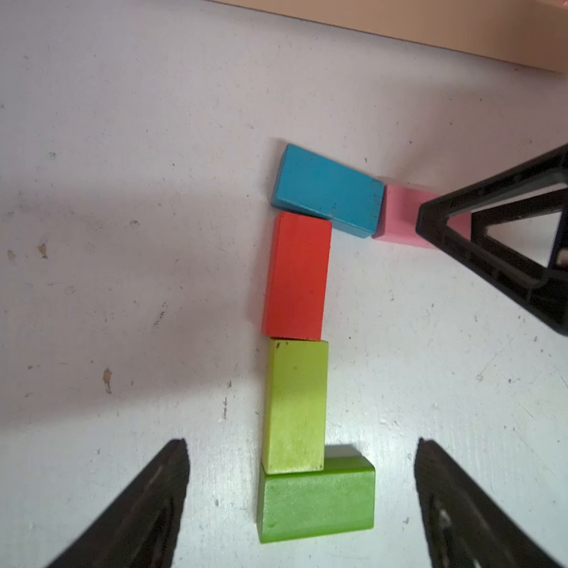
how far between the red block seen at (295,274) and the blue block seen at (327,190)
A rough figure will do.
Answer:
About 2 inches.
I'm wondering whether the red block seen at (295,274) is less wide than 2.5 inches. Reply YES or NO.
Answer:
YES.
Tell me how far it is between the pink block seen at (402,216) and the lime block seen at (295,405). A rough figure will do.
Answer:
About 4 inches.
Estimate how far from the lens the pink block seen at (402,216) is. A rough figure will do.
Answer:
About 7 inches.
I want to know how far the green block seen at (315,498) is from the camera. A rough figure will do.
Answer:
About 6 inches.
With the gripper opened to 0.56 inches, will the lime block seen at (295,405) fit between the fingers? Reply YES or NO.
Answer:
NO.
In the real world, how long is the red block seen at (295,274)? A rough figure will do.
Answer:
About 2 inches.
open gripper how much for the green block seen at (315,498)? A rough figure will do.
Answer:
About 1 inch.
